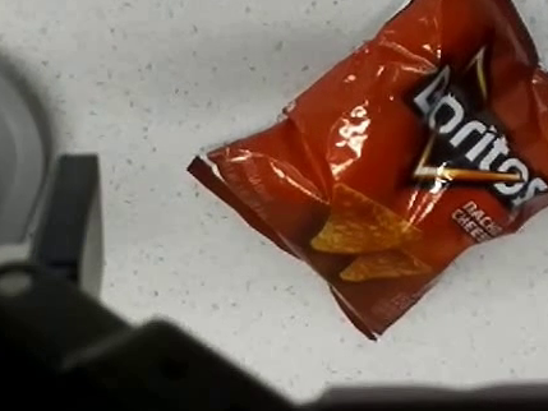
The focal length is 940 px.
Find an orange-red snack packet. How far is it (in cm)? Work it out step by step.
Pixel: (410, 156)
Edge pixels: (287, 252), (538, 57)
Size in pixels = √((538 - 287)² + (252 - 57)²) = 318 px
True size ≈ 13.5 cm
Distance = focal length × true size / size in pixels = 940 × 13.5 / 318 = 39.9 cm
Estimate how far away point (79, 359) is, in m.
0.094
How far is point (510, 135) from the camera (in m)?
0.388
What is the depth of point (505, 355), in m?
0.491
